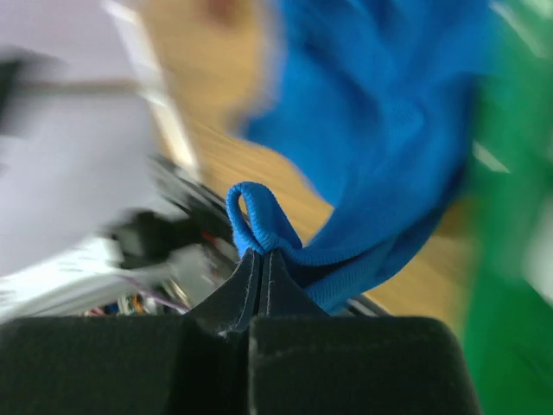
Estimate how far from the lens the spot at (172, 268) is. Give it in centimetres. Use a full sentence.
Looking through the camera, the spot at (172, 268) is about 87.3 cm away.

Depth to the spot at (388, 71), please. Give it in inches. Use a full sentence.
Measured from the camera, the spot at (388, 71) is 9.2 in away.

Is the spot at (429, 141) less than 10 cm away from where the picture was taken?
no

